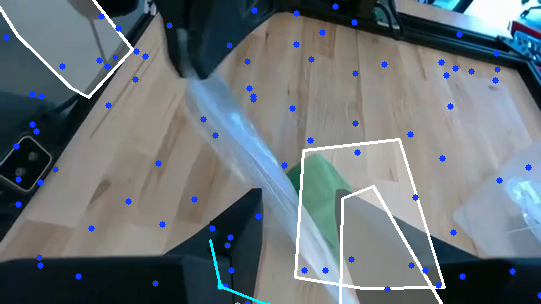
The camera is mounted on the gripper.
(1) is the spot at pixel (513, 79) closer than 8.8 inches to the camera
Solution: No.
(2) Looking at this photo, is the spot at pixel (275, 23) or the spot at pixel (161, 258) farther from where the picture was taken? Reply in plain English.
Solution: The spot at pixel (275, 23), it's more distant.
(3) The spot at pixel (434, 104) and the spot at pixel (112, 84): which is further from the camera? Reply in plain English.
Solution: The spot at pixel (434, 104) is the more distant one.
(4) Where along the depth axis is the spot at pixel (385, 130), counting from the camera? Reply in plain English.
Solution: Around 16.1 inches.
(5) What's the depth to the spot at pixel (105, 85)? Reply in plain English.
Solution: I'd say 14.0 inches.
